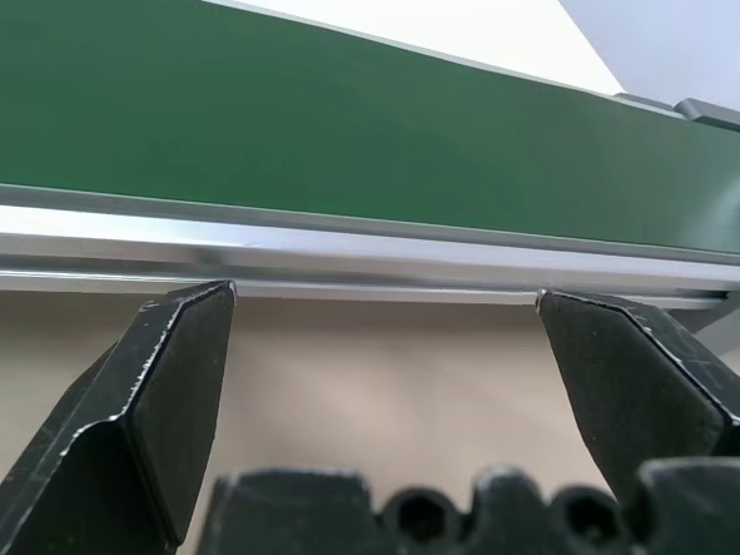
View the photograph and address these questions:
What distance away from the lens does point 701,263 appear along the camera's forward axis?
0.533 ft

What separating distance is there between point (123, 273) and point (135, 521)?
0.06 meters

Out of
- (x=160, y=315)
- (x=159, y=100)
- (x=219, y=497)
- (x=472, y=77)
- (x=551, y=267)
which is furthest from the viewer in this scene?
(x=472, y=77)

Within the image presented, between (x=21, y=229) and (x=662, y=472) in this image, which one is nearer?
(x=662, y=472)

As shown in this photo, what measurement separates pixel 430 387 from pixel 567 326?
0.07 m

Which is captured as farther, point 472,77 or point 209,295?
point 472,77

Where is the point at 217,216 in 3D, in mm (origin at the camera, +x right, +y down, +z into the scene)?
(-32, -13, 102)

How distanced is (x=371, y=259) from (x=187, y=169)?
4.5 centimetres

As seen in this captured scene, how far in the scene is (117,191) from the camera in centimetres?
9.8

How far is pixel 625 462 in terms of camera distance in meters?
0.08

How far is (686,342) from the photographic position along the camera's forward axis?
7.0 centimetres

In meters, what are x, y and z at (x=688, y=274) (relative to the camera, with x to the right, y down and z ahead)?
(0.095, -0.001, 0.148)

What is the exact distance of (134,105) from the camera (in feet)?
0.34

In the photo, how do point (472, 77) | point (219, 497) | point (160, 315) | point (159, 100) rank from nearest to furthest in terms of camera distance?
point (219, 497)
point (160, 315)
point (159, 100)
point (472, 77)

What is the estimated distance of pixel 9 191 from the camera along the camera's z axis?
90mm

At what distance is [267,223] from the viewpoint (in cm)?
11.0

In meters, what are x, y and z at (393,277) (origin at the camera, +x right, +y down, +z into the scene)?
(0.006, 0.000, 0.127)

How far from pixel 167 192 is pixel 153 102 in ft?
0.07

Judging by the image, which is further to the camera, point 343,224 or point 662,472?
point 343,224

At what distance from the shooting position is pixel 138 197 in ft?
0.32

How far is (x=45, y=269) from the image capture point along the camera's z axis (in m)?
0.10
